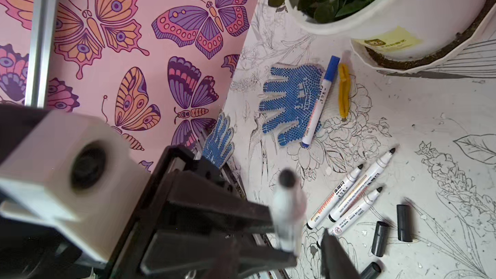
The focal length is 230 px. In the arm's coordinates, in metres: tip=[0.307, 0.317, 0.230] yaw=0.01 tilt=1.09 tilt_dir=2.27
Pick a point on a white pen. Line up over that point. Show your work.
White pen: at (350, 179)
Where the gripper would land: (447, 213)
Offset right in the picture ~ -0.100 m
Offset up in the picture ~ 0.034 m
Picture right, in the arm's axes = (cos(yaw), sin(yaw)) = (cos(0.01), sin(0.01)) = (1.000, 0.010)
Picture up, in the arm's axes = (-sin(yaw), cos(yaw)) = (-0.010, 1.000)
Move = offset right * picture right + offset up * picture up = -0.100 * (1.000, 0.010) + 0.034 * (-0.010, 1.000) = (-0.100, 0.033) m
Goal = tip + move = (0.307, 0.317) + (-0.100, 0.033) = (0.207, 0.350) m
Distance to move = sqrt((-0.100)**2 + 0.033**2) = 0.105 m
Already lined up (within 0.02 m)? 0.105 >= 0.02, so no
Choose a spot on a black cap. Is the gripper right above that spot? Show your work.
Black cap: at (381, 231)
Where the gripper would land: (447, 213)
Offset right in the picture ~ -0.065 m
Offset up in the picture ~ -0.020 m
Picture right, in the arm's axes = (cos(yaw), sin(yaw)) = (cos(0.01), sin(0.01)) = (1.000, 0.010)
Picture up, in the arm's axes = (-sin(yaw), cos(yaw)) = (-0.010, 1.000)
Move = offset right * picture right + offset up * picture up = -0.065 * (1.000, 0.010) + (-0.020) * (-0.010, 1.000) = (-0.065, -0.021) m
Goal = tip + move = (0.307, 0.317) + (-0.065, -0.021) = (0.242, 0.296) m
Distance to move = sqrt((-0.065)**2 + (-0.021)**2) = 0.068 m
Lined up (within 0.02 m)? 0.068 >= 0.02, so no
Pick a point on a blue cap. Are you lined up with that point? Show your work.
Blue cap: at (331, 70)
Where the gripper would land: (447, 213)
Offset right in the picture ~ -0.106 m
Offset up in the picture ~ 0.181 m
Picture right, in the arm's axes = (cos(yaw), sin(yaw)) = (cos(0.01), sin(0.01)) = (1.000, 0.010)
Picture up, in the arm's axes = (-sin(yaw), cos(yaw)) = (-0.010, 1.000)
Move = offset right * picture right + offset up * picture up = -0.106 * (1.000, 0.010) + 0.181 * (-0.010, 1.000) = (-0.108, 0.180) m
Goal = tip + move = (0.307, 0.317) + (-0.108, 0.180) = (0.199, 0.497) m
Distance to move = sqrt((-0.108)**2 + 0.180**2) = 0.210 m
Lined up (within 0.02 m)? 0.210 >= 0.02, so no
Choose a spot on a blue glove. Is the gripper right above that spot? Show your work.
Blue glove: at (297, 88)
Where the gripper would land: (447, 213)
Offset right in the picture ~ -0.192 m
Offset up in the picture ~ 0.185 m
Picture right, in the arm's axes = (cos(yaw), sin(yaw)) = (cos(0.01), sin(0.01)) = (1.000, 0.010)
Picture up, in the arm's axes = (-sin(yaw), cos(yaw)) = (-0.010, 1.000)
Move = offset right * picture right + offset up * picture up = -0.192 * (1.000, 0.010) + 0.185 * (-0.010, 1.000) = (-0.194, 0.183) m
Goal = tip + move = (0.307, 0.317) + (-0.194, 0.183) = (0.113, 0.500) m
Distance to move = sqrt((-0.194)**2 + 0.183**2) = 0.267 m
Lined up (within 0.02 m)? 0.267 >= 0.02, so no
